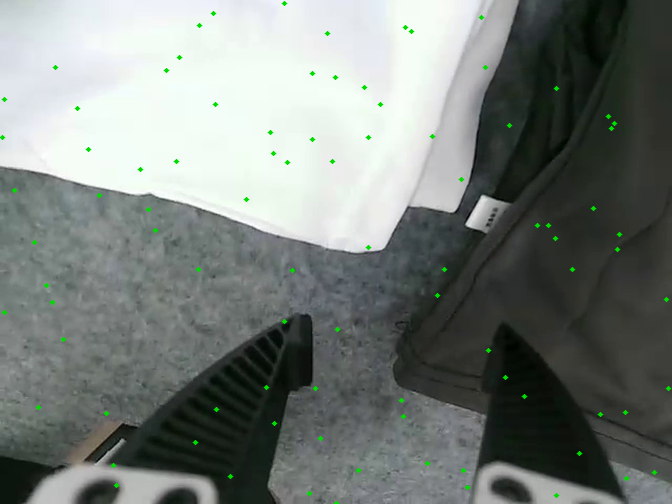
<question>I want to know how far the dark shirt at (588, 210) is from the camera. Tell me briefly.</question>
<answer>6.2 inches.</answer>
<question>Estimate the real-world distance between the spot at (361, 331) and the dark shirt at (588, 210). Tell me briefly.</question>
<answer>Estimated: 4.2 inches.</answer>
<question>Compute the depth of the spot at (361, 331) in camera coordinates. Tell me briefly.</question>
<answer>It's about 8.6 inches away.</answer>
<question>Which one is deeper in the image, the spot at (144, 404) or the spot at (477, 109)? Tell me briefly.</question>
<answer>It's the spot at (144, 404).</answer>
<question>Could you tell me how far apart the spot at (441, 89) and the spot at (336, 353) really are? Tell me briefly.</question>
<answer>About 5.0 inches, straight-line.</answer>
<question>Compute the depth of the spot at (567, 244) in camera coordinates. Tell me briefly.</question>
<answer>It's 6.5 inches away.</answer>
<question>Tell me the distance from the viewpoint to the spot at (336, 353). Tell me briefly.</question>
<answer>Around 8.9 inches.</answer>
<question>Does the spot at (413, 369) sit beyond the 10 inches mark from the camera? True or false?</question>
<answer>false</answer>
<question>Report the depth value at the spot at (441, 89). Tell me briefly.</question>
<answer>I'd say 6.4 inches.</answer>
